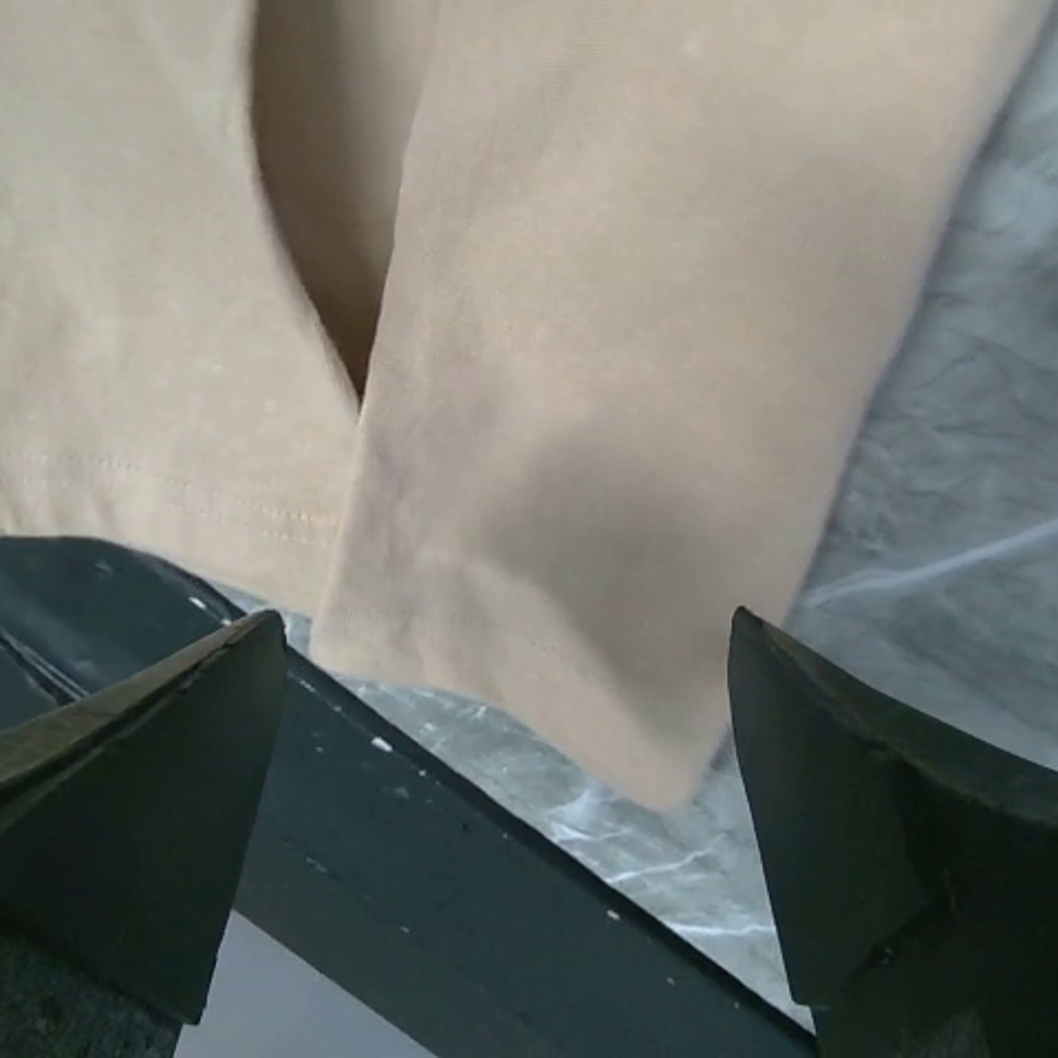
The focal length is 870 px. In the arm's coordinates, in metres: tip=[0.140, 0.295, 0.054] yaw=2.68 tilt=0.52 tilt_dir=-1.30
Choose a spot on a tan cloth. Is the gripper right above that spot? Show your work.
Tan cloth: pixel (640, 225)
Spot straight below the gripper: (572, 536)
Error right in the image ≈ 0.011 m
Error up in the image ≈ 0.061 m
Image right, in the arm's axes = (cos(yaw), sin(yaw)) = (cos(2.68), sin(2.68)) = (-0.895, 0.445)
Image up, in the arm's axes = (-sin(yaw), cos(yaw)) = (-0.445, -0.895)
Move = error right × image right + error up × image up = 0.011 × (-0.895, 0.445) + 0.061 × (-0.445, -0.895) = (-0.037, -0.050) m
New position = tip + move = (0.140, 0.295) + (-0.037, -0.050) = (0.103, 0.245) m
Distance to move = √((-0.037)² + (-0.050)²) = 0.062 m
Lined up (within 0.02 m)? 0.062 ≥ 0.02, so no
